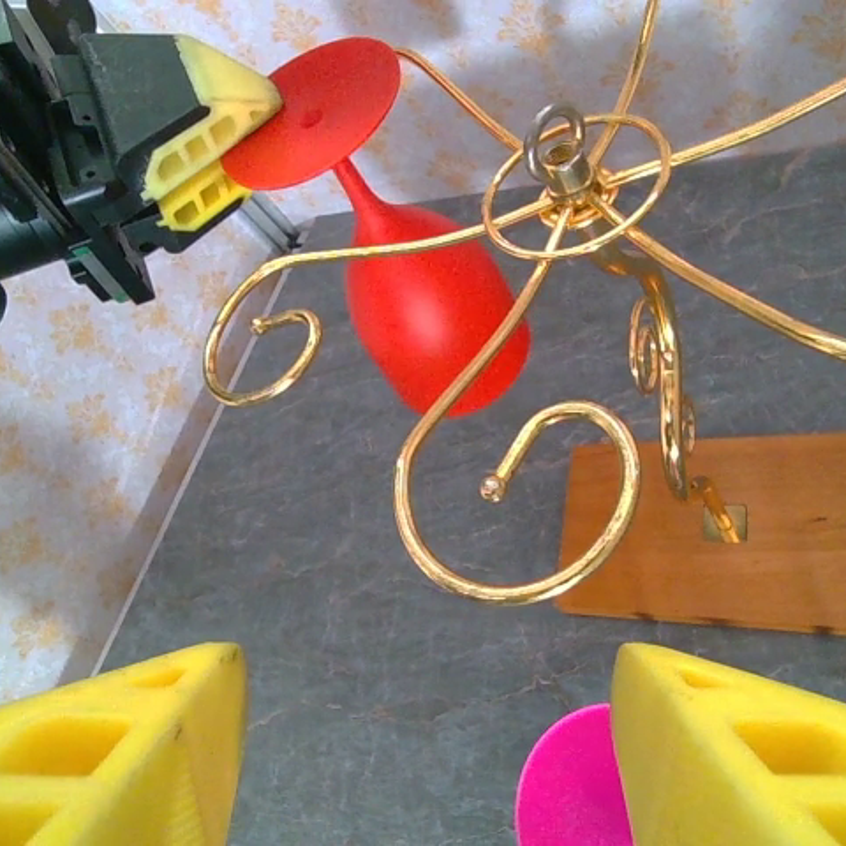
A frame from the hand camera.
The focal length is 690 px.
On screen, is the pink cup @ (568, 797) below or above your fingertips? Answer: below
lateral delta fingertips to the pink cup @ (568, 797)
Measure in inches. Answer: 2.3 to the right
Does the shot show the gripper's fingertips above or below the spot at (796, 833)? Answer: above
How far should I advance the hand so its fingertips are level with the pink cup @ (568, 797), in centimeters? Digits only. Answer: 12.3
